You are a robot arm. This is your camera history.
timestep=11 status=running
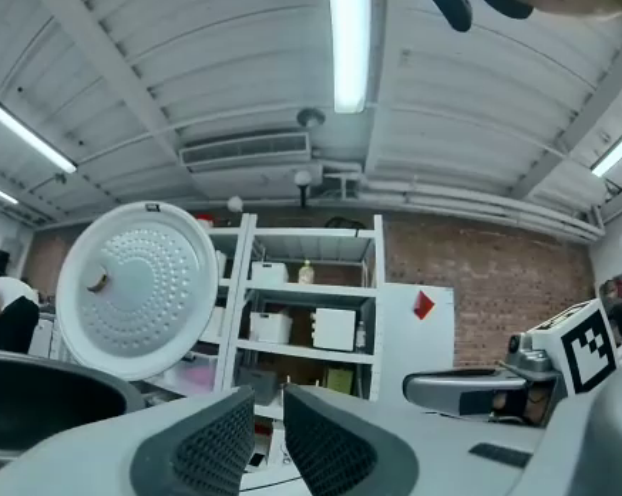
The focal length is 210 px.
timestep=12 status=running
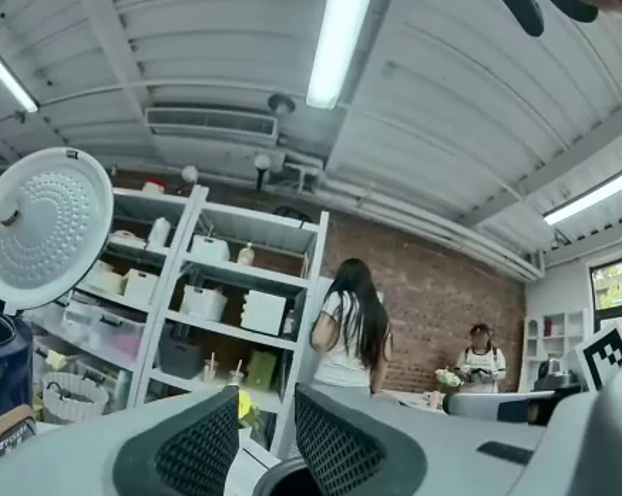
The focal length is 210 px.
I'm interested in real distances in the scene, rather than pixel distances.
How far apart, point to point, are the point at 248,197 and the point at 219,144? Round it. around 0.6m
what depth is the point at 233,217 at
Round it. around 1.6m
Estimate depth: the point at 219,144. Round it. around 1.8m
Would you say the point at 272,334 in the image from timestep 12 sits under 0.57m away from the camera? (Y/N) N
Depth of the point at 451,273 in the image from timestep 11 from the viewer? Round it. around 2.1m
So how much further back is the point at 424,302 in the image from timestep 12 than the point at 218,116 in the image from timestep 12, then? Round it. around 0.8m
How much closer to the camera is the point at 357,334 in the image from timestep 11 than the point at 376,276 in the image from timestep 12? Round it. 0.9m
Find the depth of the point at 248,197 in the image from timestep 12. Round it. around 2.3m
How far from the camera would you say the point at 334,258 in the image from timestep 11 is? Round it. around 2.0m
